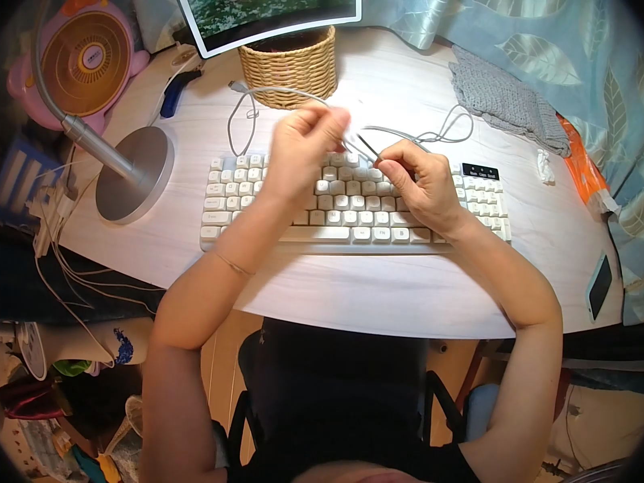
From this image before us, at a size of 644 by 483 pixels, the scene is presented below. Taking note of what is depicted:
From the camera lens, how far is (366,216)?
279 millimetres

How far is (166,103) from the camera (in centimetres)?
33.3

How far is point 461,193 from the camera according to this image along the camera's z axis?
0.935 ft

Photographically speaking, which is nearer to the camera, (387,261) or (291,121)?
(291,121)

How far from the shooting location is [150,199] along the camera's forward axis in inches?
11.81

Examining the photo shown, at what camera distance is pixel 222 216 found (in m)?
0.277

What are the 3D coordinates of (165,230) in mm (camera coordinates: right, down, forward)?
(-224, -15, 304)

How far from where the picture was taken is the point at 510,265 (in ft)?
0.750

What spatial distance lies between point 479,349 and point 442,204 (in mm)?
1219

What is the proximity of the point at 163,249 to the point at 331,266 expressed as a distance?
23.5cm

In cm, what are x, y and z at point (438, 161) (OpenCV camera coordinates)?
(10.8, -7.4, 20.3)

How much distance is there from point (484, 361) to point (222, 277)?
1.295 m

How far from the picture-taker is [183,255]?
0.978 feet

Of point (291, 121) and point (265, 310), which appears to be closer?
point (291, 121)

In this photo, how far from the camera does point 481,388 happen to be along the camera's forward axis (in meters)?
0.339

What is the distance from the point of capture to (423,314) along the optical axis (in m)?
0.275

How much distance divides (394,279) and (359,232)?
7.1 cm

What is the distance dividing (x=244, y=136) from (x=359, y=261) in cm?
24.1

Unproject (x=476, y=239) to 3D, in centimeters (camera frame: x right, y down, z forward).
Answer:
(17.0, -0.2, 23.3)

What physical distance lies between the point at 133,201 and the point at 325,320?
1.100ft
